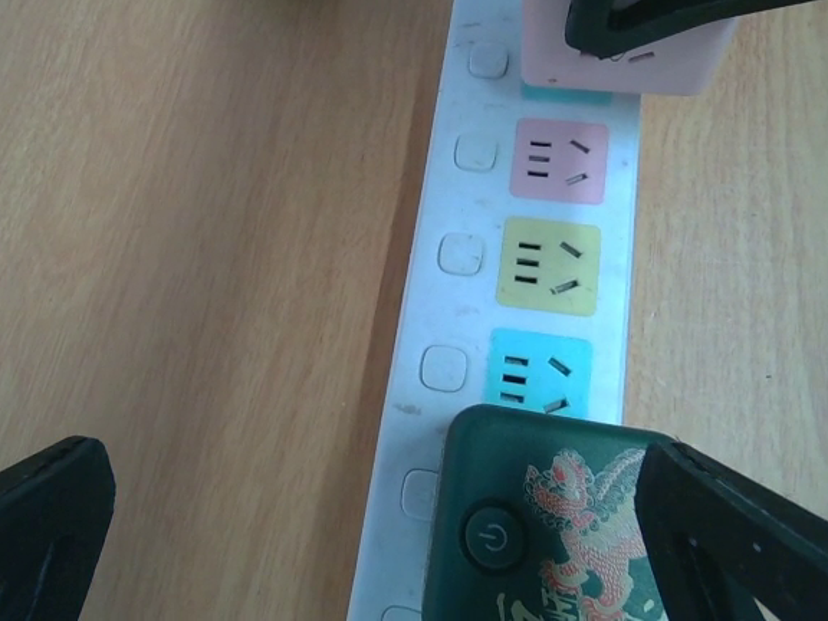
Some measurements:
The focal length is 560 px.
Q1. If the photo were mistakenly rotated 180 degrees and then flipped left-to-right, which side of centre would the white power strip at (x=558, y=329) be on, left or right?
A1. right

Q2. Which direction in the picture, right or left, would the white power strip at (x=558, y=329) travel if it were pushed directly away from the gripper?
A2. right

